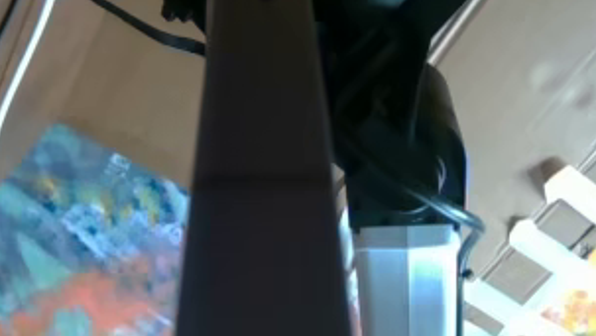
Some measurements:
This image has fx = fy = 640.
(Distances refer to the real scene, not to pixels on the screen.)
the spot at pixel <134, 112> to the spot at pixel <402, 46> straight line ... 769 millimeters
the spot at pixel <134, 112> depth estimate ... 989 millimeters
the spot at pixel <555, 223> distance to camera ... 1084 millimeters
d(the spot at pixel <591, 124>, the spot at pixel <4, 142>) ... 828 millimeters
the spot at pixel <48, 207> observed depth ... 1076 millimeters
farther from lens, the spot at pixel <591, 124> or the spot at pixel <402, 46> ... the spot at pixel <591, 124>
camera proximity the spot at pixel <113, 107> vs the spot at pixel <4, 142> ... the spot at pixel <4, 142>
distance from the spot at pixel <113, 107> to the spot at pixel <48, 207> ... 232 millimeters
